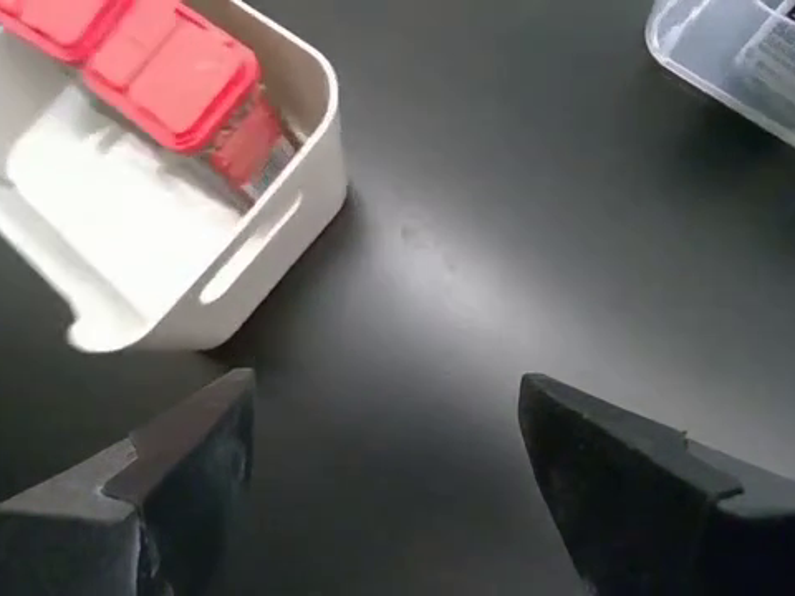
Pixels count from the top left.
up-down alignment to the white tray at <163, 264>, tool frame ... 2.5cm down
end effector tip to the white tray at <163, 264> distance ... 20.4cm
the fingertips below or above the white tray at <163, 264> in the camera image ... below
